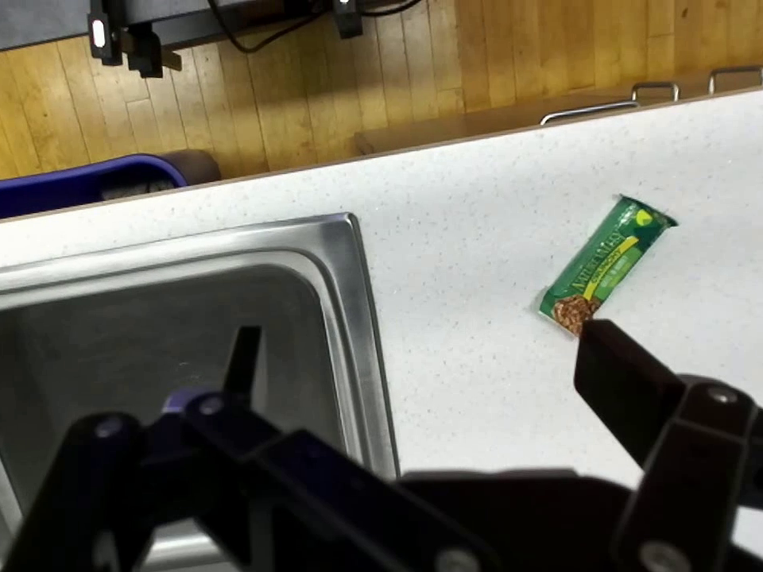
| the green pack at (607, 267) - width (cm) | 4.5 |
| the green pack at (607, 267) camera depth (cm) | 51.4 |
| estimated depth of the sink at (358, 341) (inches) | 21.9 |
